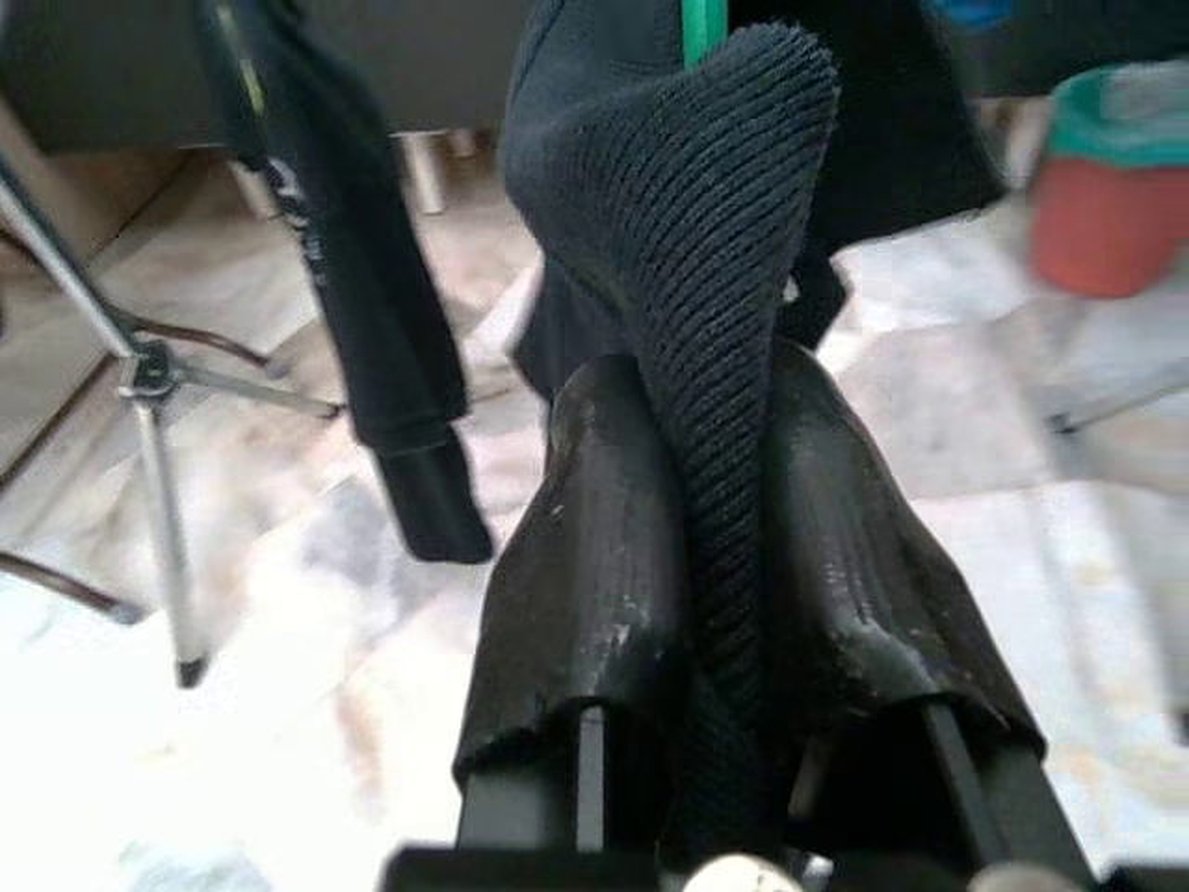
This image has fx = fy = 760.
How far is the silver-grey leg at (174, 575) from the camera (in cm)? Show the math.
Actual span ≈ 34.3 cm
Edges: (141, 400), (196, 685)
Span in pixels = sqrt((196 - 141)^2 + (685 - 400)^2) = 290 px
Depth = focal length * actual span / span in pixels = 760 * 34.3 / 290 = 89.9 cm
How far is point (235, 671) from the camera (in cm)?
89.8
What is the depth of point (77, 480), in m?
1.160
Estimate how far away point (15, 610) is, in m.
0.998
